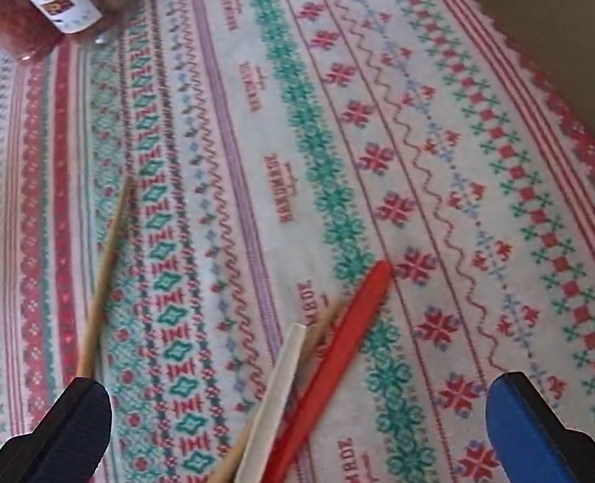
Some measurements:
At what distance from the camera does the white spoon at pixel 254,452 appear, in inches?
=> That's 8.0in.
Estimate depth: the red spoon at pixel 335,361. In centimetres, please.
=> The red spoon at pixel 335,361 sits about 21.2cm away.
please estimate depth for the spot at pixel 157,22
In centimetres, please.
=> Somewhere near 33.6cm.
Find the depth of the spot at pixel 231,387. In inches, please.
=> I'd estimate 8.8in.
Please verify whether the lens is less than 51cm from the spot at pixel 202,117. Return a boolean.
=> true
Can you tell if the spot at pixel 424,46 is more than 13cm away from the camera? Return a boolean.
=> true
